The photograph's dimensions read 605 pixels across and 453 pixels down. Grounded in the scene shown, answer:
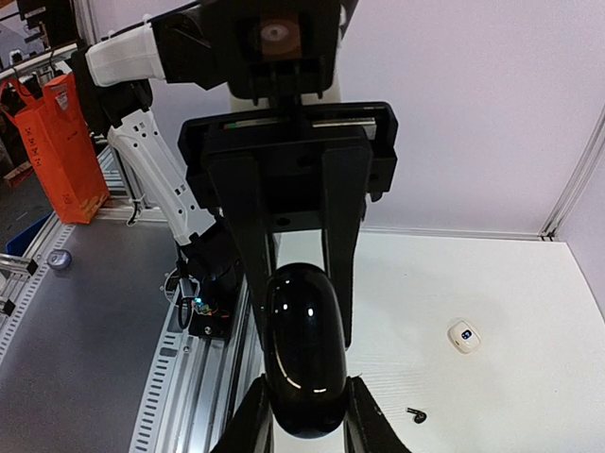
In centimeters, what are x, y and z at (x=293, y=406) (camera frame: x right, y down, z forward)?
(-0.3, 4.7, 7.5)

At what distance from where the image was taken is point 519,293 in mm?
526

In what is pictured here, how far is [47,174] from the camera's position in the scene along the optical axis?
558mm

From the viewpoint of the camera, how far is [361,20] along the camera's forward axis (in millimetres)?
424

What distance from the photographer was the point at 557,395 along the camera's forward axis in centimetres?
36.9

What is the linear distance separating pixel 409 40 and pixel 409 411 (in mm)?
561

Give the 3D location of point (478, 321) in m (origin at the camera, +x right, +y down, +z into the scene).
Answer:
(0.304, 0.167, 0.488)

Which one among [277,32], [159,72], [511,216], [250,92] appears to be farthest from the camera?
[511,216]

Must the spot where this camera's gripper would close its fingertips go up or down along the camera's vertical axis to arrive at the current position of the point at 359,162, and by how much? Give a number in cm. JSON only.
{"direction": "up", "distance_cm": 7.7}

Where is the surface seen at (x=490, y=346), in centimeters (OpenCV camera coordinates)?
(31.1, 20.3, 45.2)

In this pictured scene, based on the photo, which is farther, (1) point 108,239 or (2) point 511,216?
(2) point 511,216

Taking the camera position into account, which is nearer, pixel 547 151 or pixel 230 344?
pixel 230 344

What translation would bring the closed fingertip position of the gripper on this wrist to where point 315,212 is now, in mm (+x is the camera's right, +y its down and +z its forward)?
(5, -59, 73)

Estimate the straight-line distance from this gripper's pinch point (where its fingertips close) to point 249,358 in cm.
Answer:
39.7

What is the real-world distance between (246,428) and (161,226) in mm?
663

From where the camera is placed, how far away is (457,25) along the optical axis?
407 mm

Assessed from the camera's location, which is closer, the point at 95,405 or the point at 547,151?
the point at 95,405

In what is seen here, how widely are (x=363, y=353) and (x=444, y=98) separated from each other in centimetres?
44.9

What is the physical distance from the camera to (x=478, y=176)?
60.8cm

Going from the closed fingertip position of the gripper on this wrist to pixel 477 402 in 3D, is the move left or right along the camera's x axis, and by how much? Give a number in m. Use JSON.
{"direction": "right", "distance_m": 0.260}

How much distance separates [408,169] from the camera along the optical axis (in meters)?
0.613

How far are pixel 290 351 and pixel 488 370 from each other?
496mm

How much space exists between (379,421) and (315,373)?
0.069 ft

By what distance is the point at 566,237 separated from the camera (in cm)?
62.0

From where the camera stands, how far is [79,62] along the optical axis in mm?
294

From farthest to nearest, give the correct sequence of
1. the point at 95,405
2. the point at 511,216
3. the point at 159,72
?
1. the point at 511,216
2. the point at 95,405
3. the point at 159,72

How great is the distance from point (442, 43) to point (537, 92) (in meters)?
0.219
